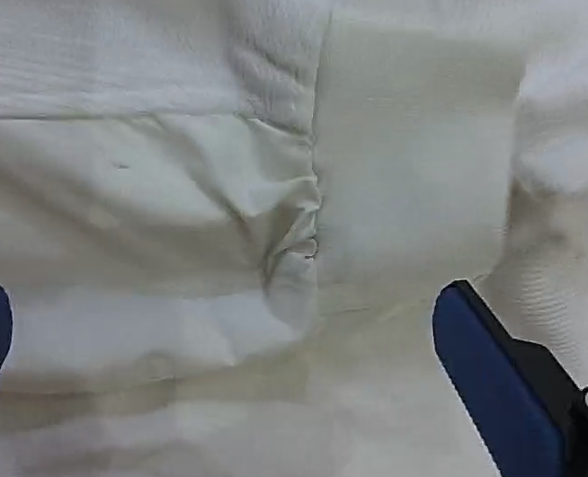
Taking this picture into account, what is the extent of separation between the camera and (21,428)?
0.21 m

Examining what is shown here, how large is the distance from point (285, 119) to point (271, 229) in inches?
1.49

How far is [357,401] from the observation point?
0.21 m

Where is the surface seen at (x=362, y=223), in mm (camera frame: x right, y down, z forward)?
(24, -5, 191)

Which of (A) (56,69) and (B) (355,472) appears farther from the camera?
(B) (355,472)

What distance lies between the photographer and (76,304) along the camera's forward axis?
0.642 feet

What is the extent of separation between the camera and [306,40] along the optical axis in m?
0.17

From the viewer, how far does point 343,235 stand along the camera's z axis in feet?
0.63

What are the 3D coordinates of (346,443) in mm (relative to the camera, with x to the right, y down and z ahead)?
(23, 83, 216)

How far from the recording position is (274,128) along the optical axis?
181 millimetres

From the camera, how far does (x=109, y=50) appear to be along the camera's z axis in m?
0.17

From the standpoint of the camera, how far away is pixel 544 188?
179 mm

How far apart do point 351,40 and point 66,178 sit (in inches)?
4.29

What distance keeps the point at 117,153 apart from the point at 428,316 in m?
0.13

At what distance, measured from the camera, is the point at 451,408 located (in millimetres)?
219

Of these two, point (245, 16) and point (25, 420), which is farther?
point (25, 420)

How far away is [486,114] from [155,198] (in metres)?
0.12

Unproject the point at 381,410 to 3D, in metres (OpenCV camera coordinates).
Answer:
(0.036, 0.069, 0.216)

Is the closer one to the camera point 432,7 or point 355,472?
point 432,7

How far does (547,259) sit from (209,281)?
0.409ft

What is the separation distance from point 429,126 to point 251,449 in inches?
5.44
